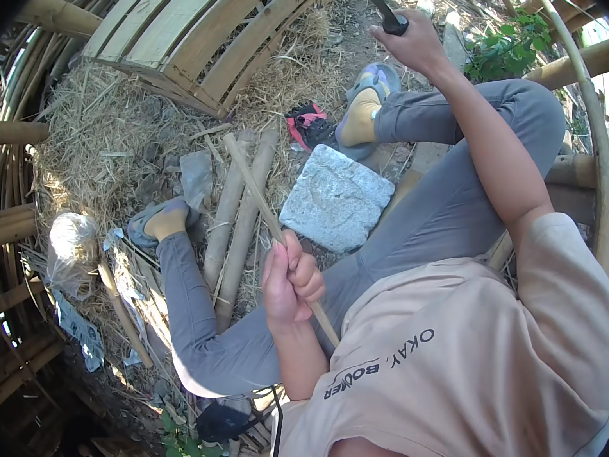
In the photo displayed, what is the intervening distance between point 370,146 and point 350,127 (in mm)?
92

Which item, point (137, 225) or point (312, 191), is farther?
point (137, 225)

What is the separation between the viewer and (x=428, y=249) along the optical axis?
33.5 centimetres

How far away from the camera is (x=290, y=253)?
0.27 metres

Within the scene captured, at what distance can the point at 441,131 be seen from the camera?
356 millimetres

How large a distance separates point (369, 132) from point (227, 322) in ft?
1.92

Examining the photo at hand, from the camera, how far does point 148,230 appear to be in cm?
58.4

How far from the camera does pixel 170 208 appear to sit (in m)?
0.58

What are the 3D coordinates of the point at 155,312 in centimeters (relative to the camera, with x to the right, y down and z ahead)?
(-47.9, 26.4, 62.6)

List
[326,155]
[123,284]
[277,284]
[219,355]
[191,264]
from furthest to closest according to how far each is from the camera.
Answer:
[123,284] → [191,264] → [326,155] → [219,355] → [277,284]

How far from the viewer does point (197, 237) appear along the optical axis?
0.67m

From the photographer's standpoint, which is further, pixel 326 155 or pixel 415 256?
pixel 326 155

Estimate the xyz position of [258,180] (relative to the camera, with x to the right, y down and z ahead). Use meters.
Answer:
(-0.112, -0.118, 0.574)

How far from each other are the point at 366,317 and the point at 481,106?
0.33 m

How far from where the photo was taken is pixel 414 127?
389 millimetres

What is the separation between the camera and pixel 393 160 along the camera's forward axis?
22.68 inches

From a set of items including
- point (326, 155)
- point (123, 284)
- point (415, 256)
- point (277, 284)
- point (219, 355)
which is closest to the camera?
point (277, 284)

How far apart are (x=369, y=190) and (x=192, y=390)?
22.97 inches

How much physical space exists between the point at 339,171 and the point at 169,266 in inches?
18.29

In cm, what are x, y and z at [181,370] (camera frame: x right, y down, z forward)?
(-27.0, 30.6, 40.5)

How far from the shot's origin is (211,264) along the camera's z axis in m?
0.59

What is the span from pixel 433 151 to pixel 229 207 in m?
0.54

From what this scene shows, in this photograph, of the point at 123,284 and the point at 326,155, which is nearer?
the point at 326,155
